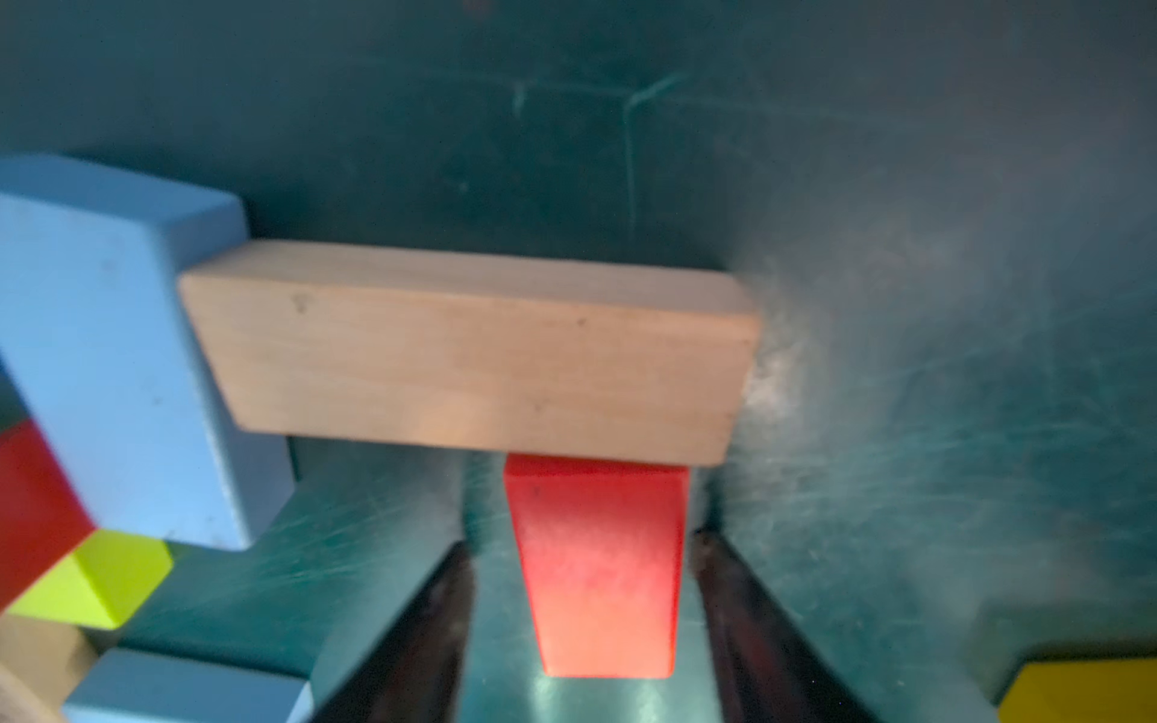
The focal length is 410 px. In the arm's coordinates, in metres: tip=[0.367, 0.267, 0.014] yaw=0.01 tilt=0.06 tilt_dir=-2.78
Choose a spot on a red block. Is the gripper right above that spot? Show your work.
Red block: at (595, 563)
Going straight down, the gripper lands at: (595, 587)
Error right in the picture ≈ -0.001 m
Error up in the picture ≈ 0.022 m
Picture right, in the arm's axes = (cos(yaw), sin(yaw)) = (cos(0.01), sin(0.01)) = (1.000, 0.010)
Picture up, in the arm's axes = (-sin(yaw), cos(yaw)) = (-0.010, 1.000)
Move = error right * picture right + error up * picture up = -0.001 * (1.000, 0.010) + 0.022 * (-0.010, 1.000) = (-0.001, 0.022) m
Goal = tip + move = (0.367, 0.267) + (-0.001, 0.022) = (0.366, 0.289) m
Distance to move = sqrt((-0.001)^2 + 0.022^2) = 0.022 m
Lined up (within 0.02 m)? 0.022 >= 0.02, so no
